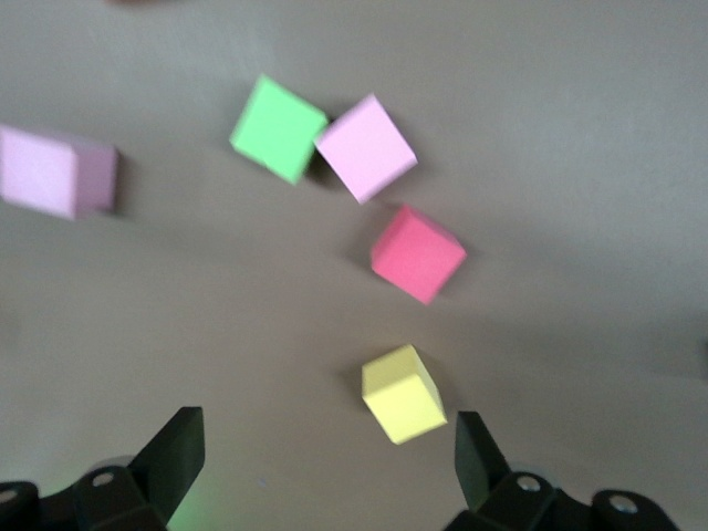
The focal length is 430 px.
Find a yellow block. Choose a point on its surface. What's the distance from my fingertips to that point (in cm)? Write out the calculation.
Where the fingertips would meet: pixel (330, 432), depth ≈ 16.4 cm
Yellow block: pixel (404, 392), depth ≈ 41.7 cm
Ahead = object depth - fingertip depth = 41.7 - 16.4 = 25.3 cm
Right of the fingertips ≈ 5.6 cm
Down from the fingertips ≈ 5.6 cm
Straight-line distance = √(ahead² + right² + down²) = √(25.3² + 5.6² + 5.6²) = 26.5 cm
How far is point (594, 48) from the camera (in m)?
0.377
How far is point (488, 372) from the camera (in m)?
0.478
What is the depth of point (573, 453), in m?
0.508
